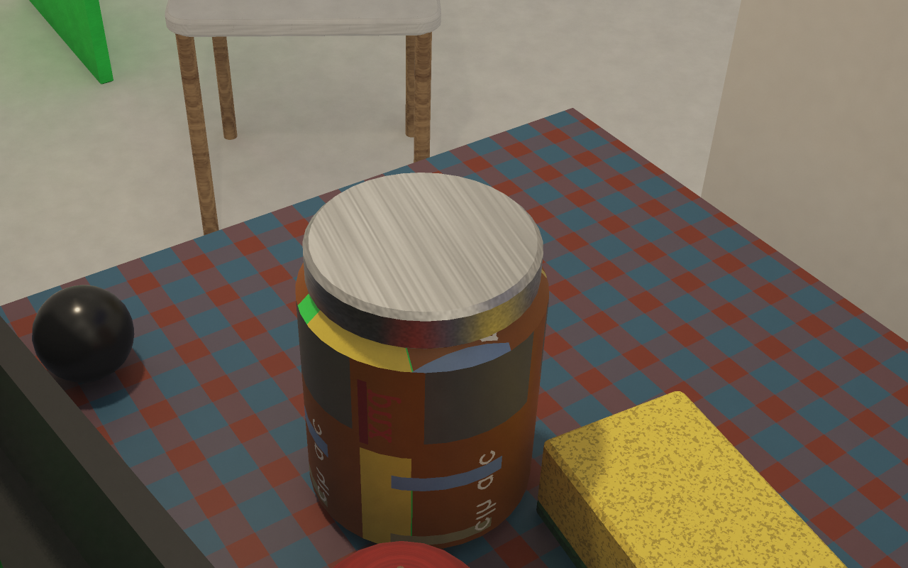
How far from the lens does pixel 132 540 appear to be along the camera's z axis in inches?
12.74

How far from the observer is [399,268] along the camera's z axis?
349 mm

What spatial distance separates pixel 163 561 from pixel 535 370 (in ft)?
0.443

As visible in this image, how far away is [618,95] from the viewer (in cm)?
252.2

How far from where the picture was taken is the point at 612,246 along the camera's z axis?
1.798 feet

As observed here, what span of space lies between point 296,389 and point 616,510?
0.155 m

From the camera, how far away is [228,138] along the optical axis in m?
2.332

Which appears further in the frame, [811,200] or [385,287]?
[811,200]

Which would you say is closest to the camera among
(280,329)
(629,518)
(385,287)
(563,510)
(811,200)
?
(385,287)

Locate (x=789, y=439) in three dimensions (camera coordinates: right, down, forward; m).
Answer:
(0.135, 0.063, 0.452)

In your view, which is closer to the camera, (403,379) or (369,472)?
(403,379)

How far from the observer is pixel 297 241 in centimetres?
54.4

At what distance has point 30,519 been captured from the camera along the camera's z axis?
16.02 inches

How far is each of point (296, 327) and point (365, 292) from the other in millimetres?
162

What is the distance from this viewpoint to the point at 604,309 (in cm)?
51.1

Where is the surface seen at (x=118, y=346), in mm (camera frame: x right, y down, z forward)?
(-135, 25, 450)

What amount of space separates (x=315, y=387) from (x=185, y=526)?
8.5cm

